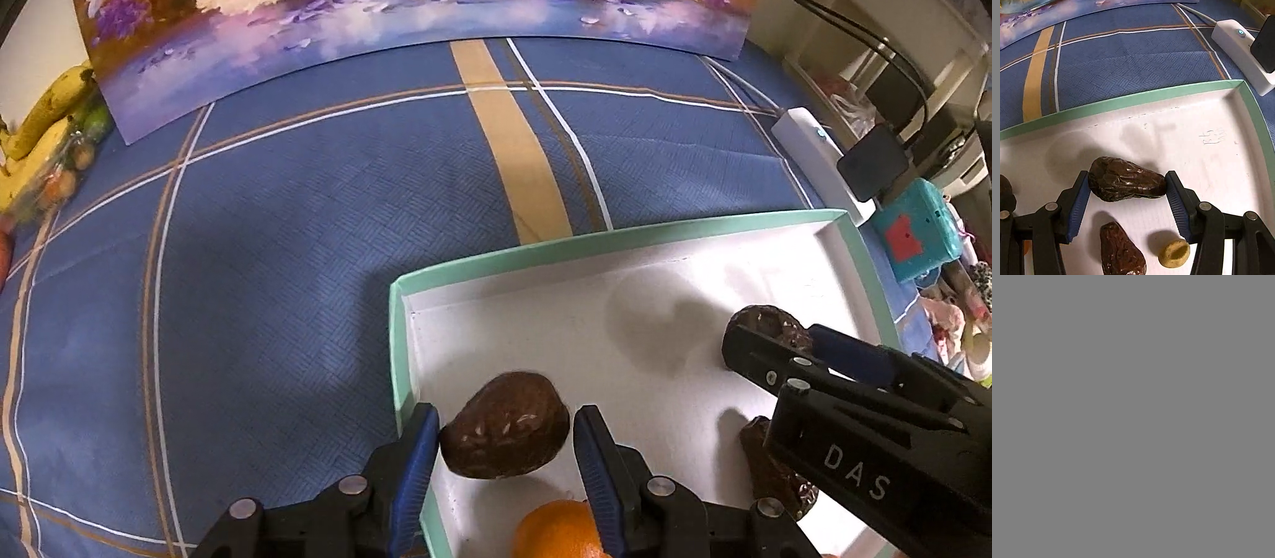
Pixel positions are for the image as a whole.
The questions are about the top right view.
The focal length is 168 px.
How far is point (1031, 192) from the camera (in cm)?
13.5
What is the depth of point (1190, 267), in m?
0.10
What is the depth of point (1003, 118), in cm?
16.3
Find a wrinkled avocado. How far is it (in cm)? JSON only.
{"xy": [1126, 179], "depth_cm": 10.2}
